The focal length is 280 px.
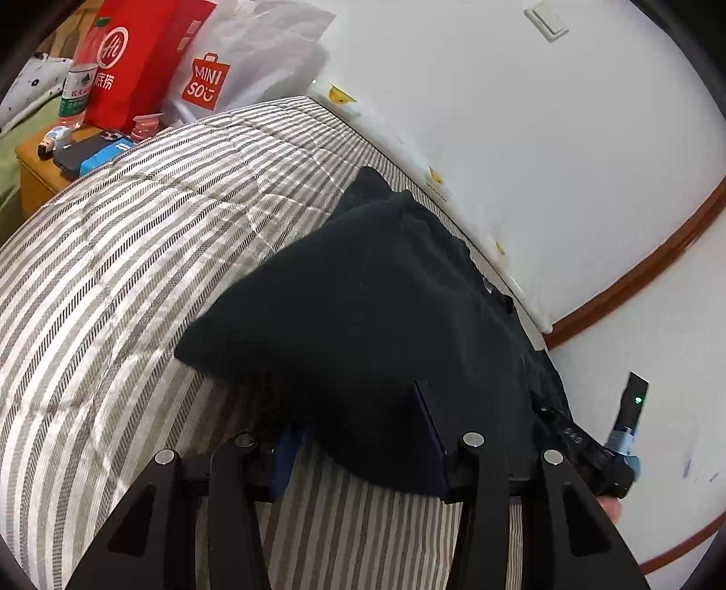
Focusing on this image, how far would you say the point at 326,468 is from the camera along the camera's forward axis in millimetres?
110

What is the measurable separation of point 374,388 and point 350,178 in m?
0.26

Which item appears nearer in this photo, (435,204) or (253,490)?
(253,490)

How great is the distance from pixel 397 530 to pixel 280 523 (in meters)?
0.07

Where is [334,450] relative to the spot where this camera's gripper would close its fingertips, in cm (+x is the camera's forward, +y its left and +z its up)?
(-1.9, 1.0, -2.6)

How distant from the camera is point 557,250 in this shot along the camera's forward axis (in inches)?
24.12

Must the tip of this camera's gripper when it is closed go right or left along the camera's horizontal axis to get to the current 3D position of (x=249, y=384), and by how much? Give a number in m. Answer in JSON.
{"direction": "left", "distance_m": 0.045}

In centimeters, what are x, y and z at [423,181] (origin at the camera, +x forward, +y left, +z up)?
(48.2, -12.3, 24.7)

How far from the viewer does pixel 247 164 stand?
0.18 m

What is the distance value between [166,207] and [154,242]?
0.093ft

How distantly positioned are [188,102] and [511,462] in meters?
0.58

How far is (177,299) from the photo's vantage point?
4.06 inches

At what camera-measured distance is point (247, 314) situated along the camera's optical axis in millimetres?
98

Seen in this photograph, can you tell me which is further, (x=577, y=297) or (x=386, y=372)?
(x=577, y=297)

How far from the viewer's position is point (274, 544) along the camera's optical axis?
0.07 meters

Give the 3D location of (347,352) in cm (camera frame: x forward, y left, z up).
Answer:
(11.3, 0.4, -1.7)

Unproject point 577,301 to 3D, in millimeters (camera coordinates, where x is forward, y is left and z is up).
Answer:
(723, -729, 34)

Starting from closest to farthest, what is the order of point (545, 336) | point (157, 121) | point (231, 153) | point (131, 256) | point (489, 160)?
point (131, 256) → point (231, 153) → point (157, 121) → point (489, 160) → point (545, 336)

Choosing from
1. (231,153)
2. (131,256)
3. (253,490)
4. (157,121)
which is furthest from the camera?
(157,121)

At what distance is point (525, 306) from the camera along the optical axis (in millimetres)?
664

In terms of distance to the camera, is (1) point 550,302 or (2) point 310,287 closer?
(2) point 310,287

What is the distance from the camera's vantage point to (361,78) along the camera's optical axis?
397 millimetres

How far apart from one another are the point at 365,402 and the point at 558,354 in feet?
3.11

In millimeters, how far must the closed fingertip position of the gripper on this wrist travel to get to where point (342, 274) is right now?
53

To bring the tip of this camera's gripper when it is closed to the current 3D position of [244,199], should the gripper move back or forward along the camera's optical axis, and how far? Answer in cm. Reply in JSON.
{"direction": "forward", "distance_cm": 3.2}

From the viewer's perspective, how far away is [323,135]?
0.32 meters

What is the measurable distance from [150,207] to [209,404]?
0.11 meters
